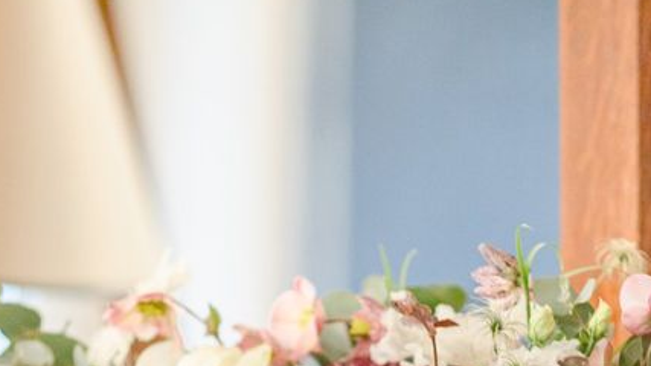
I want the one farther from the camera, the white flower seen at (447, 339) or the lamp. The lamp.
